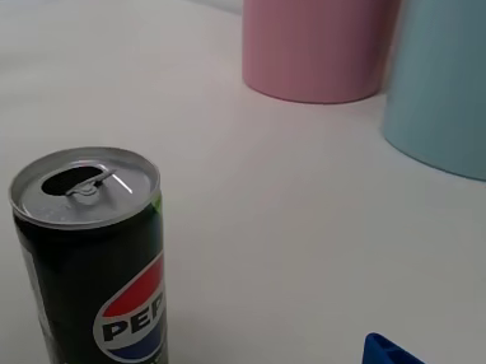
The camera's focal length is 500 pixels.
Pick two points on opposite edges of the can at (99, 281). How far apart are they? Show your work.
Actual size ≈ 4.7 cm
Opposite edges: (32, 287), (163, 277)
Size in pixels = sqrt((163 - 32)^2 + (287 - 277)^2) = 131 px
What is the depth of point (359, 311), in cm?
26.3
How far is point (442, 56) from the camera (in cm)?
34.9
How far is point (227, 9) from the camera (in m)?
0.803
